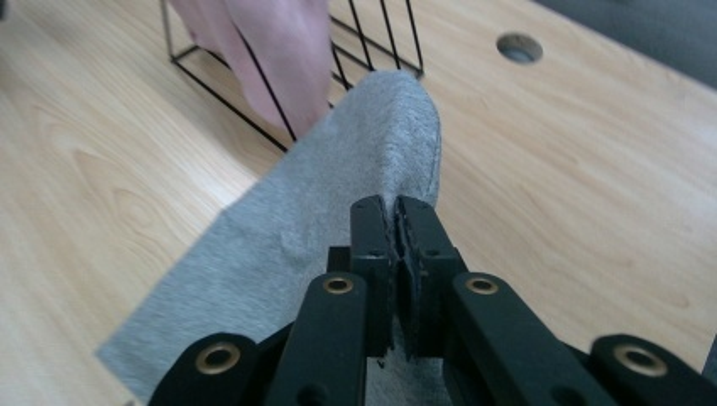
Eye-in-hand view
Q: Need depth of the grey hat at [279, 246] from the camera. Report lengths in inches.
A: Approx. 10.1 in
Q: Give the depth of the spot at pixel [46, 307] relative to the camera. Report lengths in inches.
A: Approx. 9.5 in
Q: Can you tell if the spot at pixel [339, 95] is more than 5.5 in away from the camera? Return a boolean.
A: True
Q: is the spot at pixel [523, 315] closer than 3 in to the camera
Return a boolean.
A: True
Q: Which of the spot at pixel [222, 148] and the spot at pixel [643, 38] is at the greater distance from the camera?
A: The spot at pixel [643, 38]
